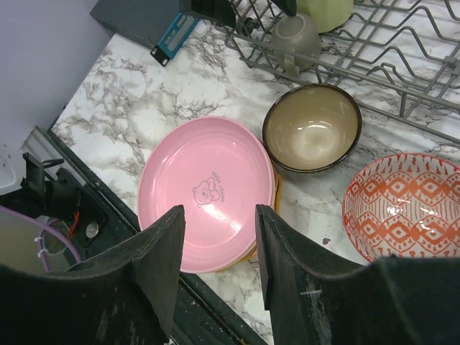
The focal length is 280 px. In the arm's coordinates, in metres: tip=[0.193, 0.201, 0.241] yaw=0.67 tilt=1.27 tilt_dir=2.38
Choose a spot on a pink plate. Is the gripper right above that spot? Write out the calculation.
Pink plate: at (210, 168)
Spot straight below the gripper: (307, 251)
Error right in the picture ≈ -0.107 m
Error up in the picture ≈ 0.109 m
Picture right, in the arm's axes = (cos(yaw), sin(yaw)) = (cos(0.67), sin(0.67)) = (0.784, 0.621)
Picture up, in the arm's axes = (-sin(yaw), cos(yaw)) = (-0.621, 0.784)
Move = error right · picture right + error up · picture up = -0.107 · (0.784, 0.621) + 0.109 · (-0.621, 0.784) = (-0.152, 0.019) m
Target = tip + move = (0.193, 0.201) + (-0.152, 0.019) = (0.041, 0.220) m
Length of the move = √((-0.152)² + 0.019²) = 0.153 m
Lined up (within 0.02 m)? 0.153 ≥ 0.02, so no
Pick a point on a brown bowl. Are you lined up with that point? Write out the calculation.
Brown bowl: at (313, 123)
Spot straight below the gripper: (307, 251)
Error right in the picture ≈ 0.029 m
Error up in the picture ≈ 0.159 m
Picture right, in the arm's axes = (cos(yaw), sin(yaw)) = (cos(0.67), sin(0.67)) = (0.784, 0.621)
Picture up, in the arm's axes = (-sin(yaw), cos(yaw)) = (-0.621, 0.784)
Move = error right · picture right + error up · picture up = 0.029 · (0.784, 0.621) + 0.159 · (-0.621, 0.784) = (-0.076, 0.143) m
Target = tip + move = (0.193, 0.201) + (-0.076, 0.143) = (0.117, 0.344) m
Length of the move = √((-0.076)² + 0.143²) = 0.162 m
Lined up (within 0.02 m)? 0.162 ≥ 0.02, so no
